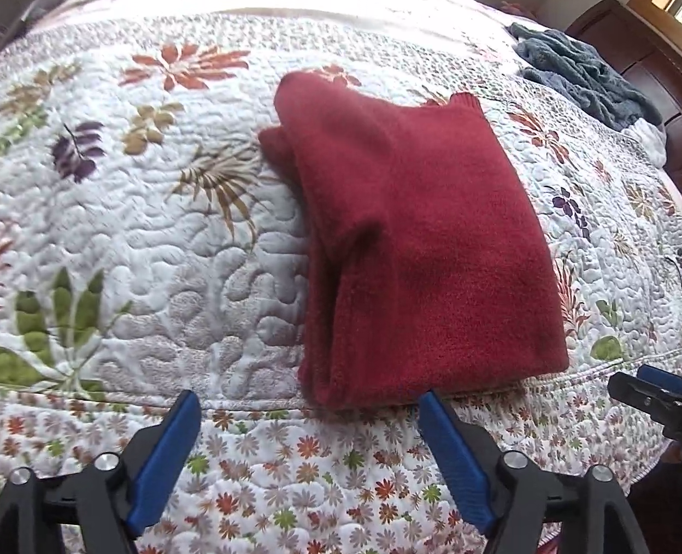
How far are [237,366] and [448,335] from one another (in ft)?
0.450

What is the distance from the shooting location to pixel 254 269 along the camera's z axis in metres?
0.224

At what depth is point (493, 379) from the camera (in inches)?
8.62

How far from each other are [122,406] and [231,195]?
172 mm

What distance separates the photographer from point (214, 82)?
0.325 m

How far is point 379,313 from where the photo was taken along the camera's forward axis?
7.22 inches

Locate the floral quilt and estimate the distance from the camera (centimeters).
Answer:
[103, 237], 19.0 centimeters

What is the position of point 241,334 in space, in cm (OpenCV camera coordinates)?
(-6.3, 3.6, 20.4)

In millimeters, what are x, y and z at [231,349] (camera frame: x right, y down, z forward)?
(-67, 45, 197)

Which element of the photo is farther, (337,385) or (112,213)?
(112,213)

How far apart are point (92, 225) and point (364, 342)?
20.3cm

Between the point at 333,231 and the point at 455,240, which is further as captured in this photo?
the point at 455,240

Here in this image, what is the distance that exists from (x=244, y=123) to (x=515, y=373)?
32.6cm

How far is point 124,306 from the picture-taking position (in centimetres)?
18.0

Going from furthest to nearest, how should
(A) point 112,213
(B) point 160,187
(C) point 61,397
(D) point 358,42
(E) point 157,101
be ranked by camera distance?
(D) point 358,42
(E) point 157,101
(B) point 160,187
(A) point 112,213
(C) point 61,397

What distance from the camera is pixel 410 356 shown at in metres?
0.196

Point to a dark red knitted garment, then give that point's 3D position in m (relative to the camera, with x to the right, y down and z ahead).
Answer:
(425, 253), at (0.056, -0.016, 0.219)

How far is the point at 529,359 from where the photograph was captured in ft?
0.760

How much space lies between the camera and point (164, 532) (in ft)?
0.407
